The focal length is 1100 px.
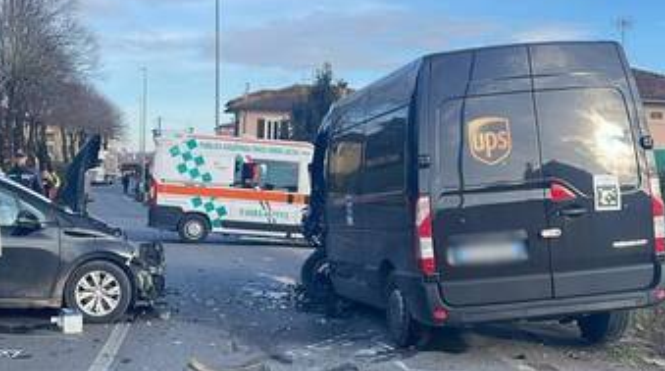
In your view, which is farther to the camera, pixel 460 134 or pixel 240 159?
pixel 240 159

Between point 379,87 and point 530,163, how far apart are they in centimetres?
211

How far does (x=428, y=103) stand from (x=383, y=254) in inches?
70.4

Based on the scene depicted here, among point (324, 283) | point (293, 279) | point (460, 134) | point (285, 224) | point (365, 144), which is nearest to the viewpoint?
point (460, 134)

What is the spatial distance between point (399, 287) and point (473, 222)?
1124 mm

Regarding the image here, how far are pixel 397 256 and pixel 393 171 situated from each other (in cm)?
75

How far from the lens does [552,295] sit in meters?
9.41

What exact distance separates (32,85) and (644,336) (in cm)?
3706

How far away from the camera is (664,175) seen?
1067 inches

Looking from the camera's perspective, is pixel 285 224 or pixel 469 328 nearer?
pixel 469 328

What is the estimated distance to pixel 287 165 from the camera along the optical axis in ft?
89.8

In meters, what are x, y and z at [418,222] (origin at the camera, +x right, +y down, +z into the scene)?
(0.71, 0.31, 9.23)

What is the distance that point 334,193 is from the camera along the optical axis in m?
12.5

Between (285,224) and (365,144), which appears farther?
(285,224)

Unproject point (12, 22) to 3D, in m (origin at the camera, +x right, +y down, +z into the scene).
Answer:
(-12.61, -6.46, 42.92)

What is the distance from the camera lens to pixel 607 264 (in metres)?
9.43

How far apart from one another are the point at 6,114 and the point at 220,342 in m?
36.8

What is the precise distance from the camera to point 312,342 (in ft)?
35.5

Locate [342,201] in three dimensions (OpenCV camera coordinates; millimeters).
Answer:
(102, 172, 12010)

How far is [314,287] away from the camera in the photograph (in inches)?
529

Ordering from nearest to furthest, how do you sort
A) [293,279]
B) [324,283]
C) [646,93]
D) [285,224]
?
[324,283], [293,279], [285,224], [646,93]

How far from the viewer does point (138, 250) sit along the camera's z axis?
11.6 metres

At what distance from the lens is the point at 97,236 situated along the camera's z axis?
11150 mm
